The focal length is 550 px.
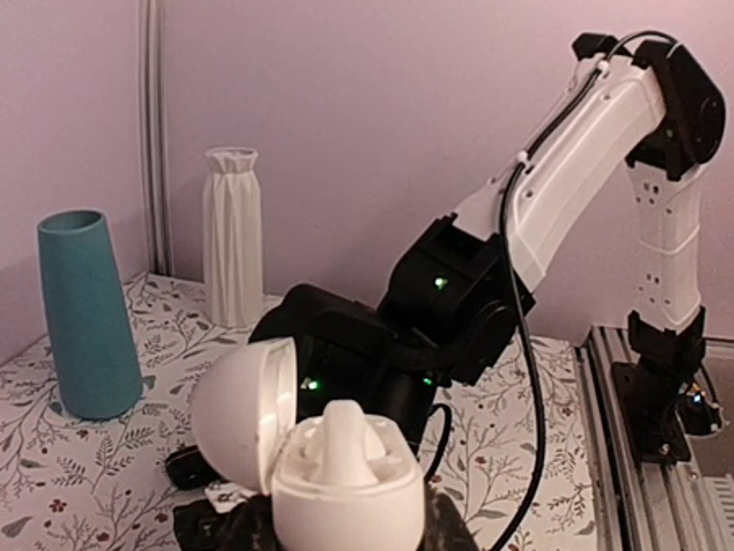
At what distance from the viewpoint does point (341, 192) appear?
2.713 feet

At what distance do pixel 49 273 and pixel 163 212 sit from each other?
17.82 inches

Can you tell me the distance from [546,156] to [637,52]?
0.113 metres

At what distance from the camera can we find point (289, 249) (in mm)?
883

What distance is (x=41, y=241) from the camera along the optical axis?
1.522ft

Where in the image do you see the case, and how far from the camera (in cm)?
(349,514), 7.3 cm

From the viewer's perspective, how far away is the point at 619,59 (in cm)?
34.9

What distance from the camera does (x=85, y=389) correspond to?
51.9 centimetres

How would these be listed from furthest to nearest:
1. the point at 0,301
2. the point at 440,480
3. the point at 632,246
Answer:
the point at 632,246 → the point at 0,301 → the point at 440,480

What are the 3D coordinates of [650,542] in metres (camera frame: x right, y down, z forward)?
(0.259, 0.246, 0.423)

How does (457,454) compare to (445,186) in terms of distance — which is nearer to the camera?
(457,454)

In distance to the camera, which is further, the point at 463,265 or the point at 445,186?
the point at 445,186

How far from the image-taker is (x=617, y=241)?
2.478 ft

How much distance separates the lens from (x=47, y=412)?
1.758 feet

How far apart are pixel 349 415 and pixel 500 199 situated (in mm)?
266

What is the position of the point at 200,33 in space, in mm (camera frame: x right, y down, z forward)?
(-260, -378, 782)

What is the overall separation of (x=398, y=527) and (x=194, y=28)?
869 millimetres

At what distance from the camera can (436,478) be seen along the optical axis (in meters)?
0.511
